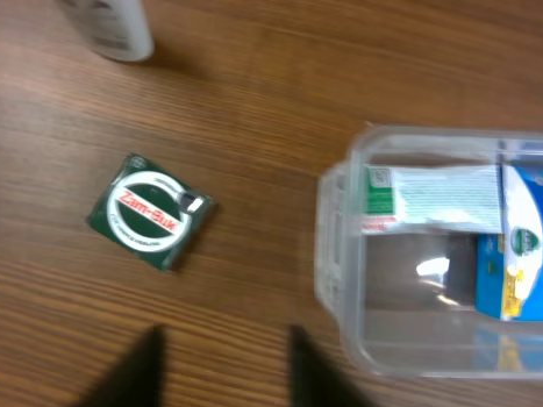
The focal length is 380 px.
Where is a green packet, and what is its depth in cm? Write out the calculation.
Location: (149, 213)
Opposite edges: (109, 186), (190, 236)
Size in the image = sqrt((190 - 109)**2 + (236 - 186)**2) = 95 px
Real size ~ 6.6 cm
Distance from the camera = focal length * real size / size in the image = 380 * 6.6 / 95 = 26.4 cm
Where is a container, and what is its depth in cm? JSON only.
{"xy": [394, 279], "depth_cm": 29.8}
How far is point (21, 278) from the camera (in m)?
0.285
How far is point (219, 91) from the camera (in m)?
0.294
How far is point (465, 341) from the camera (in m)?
0.243
